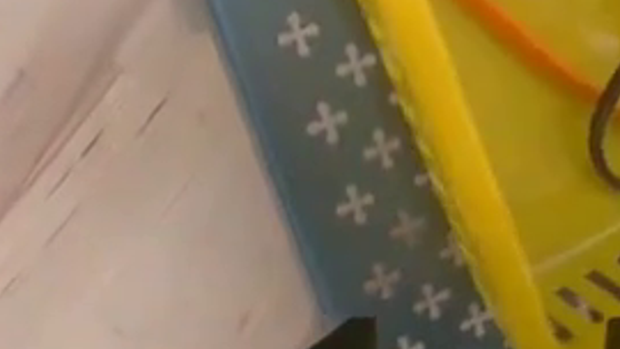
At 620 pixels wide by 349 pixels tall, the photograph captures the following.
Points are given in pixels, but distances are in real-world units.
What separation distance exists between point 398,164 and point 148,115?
14.4 cm

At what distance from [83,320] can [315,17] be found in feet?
0.573

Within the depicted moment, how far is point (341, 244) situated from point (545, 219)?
13.2 cm

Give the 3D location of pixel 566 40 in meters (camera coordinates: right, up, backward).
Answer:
(0.088, 0.046, -0.249)

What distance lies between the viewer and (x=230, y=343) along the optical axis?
0.276m

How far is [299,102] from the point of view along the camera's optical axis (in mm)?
130

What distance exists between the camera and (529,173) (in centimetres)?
24.5

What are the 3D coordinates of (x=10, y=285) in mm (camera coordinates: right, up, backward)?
(-96, -37, -260)

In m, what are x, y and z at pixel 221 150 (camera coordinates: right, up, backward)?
(-0.029, 0.008, -0.266)

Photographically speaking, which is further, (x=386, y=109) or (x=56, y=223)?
(x=56, y=223)

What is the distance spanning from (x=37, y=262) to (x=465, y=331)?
16.7cm

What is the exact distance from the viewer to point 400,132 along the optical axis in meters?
0.134

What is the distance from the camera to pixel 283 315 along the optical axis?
27.8 cm

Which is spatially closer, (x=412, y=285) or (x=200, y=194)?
(x=412, y=285)

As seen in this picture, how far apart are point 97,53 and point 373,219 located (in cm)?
15.0

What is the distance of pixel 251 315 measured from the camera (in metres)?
0.276

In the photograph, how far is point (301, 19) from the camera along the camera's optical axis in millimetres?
128

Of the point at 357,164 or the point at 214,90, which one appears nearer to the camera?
the point at 357,164

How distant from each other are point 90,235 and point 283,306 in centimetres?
7.0

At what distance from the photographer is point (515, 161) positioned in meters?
0.245

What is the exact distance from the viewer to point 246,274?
27.3cm
